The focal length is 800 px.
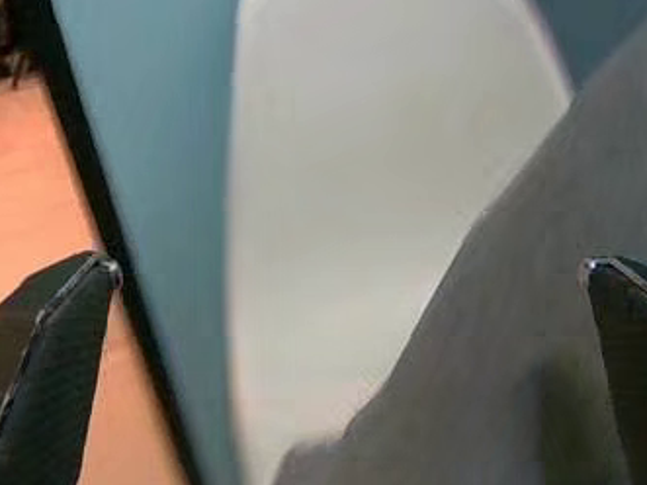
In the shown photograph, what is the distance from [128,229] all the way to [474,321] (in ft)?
2.211

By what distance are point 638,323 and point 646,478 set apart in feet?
0.059

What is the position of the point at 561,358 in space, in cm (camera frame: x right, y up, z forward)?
(3.7, -1.8, 12.7)

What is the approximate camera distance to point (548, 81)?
2.192ft

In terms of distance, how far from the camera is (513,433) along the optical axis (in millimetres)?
130

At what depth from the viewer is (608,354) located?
0.351 feet

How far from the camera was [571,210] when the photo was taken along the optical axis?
0.474ft

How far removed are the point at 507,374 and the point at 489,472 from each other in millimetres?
16

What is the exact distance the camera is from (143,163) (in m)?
0.749

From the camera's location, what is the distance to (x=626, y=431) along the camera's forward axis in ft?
0.336

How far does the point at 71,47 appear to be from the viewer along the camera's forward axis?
677 millimetres

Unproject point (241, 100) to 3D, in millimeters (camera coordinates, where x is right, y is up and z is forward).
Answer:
(-71, 123, 680)

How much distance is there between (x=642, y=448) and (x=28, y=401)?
7.1cm

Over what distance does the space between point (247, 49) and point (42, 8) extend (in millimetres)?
178

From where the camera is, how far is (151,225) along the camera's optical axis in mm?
785

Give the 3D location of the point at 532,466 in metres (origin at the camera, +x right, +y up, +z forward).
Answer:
(0.032, -0.034, 0.124)

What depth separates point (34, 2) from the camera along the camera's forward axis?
0.654m
